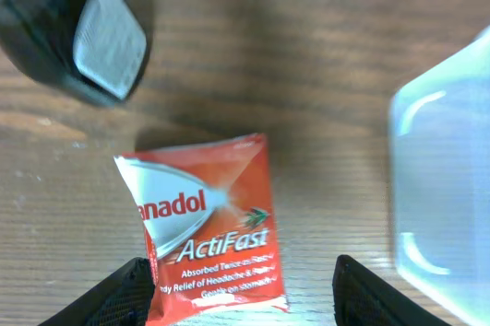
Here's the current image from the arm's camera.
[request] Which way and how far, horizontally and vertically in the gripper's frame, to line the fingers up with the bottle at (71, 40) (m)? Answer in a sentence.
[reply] The in-plane displacement from the gripper axis to the bottle at (71, 40) amounts to 0.055 m left and 0.066 m up.
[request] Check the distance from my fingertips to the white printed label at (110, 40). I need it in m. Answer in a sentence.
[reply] The straight-line distance between the gripper tips and the white printed label at (110, 40) is 0.103 m.
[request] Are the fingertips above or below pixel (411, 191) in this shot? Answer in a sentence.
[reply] In the shot, the fingertips are below pixel (411, 191).
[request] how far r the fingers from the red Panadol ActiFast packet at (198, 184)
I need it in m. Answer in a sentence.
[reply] Right now, the red Panadol ActiFast packet at (198, 184) is 0.045 m from the gripper tips.
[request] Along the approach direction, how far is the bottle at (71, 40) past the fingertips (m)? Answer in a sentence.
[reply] Measured along the approach axis, the fingertips are short of the bottle at (71, 40) by 0.040 m.
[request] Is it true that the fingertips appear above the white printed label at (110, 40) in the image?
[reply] No.
